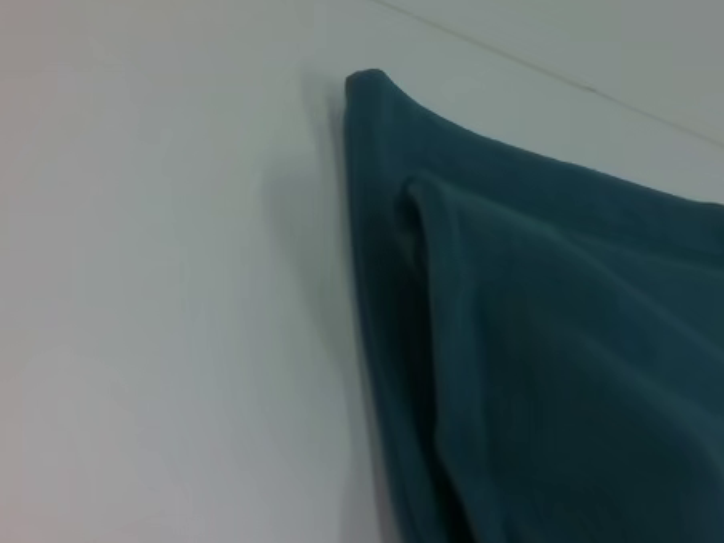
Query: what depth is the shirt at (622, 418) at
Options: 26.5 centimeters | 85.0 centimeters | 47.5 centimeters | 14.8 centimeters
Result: 26.5 centimeters
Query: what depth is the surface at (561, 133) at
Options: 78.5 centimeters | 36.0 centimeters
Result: 36.0 centimeters
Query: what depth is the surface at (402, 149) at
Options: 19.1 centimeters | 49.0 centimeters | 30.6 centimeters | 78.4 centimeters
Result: 30.6 centimeters
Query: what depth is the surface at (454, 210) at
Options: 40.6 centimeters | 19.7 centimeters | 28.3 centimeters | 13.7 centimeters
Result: 28.3 centimeters
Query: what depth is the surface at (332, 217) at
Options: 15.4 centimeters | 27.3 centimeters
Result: 27.3 centimeters
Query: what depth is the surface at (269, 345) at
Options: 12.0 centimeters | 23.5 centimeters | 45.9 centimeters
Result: 23.5 centimeters
